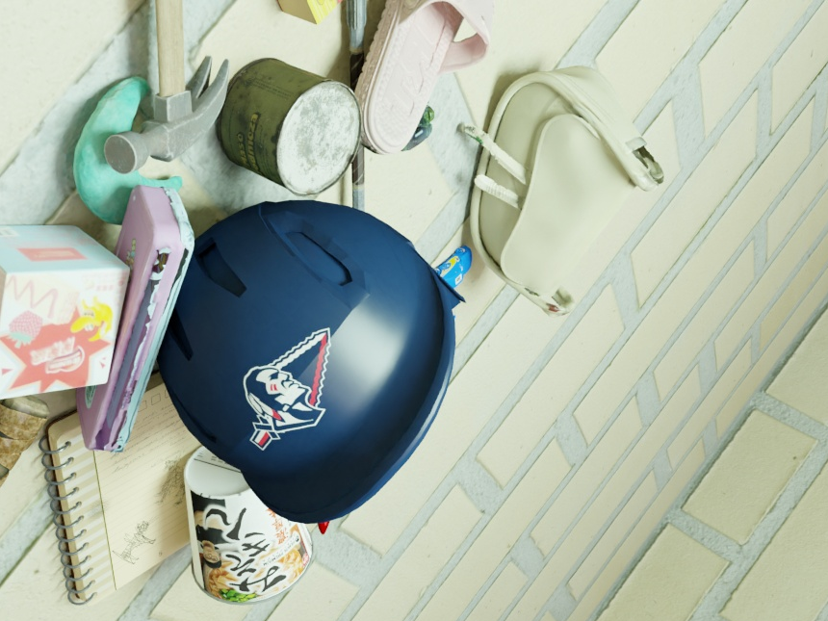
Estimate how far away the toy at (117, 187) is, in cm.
63.3
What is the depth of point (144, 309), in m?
0.64
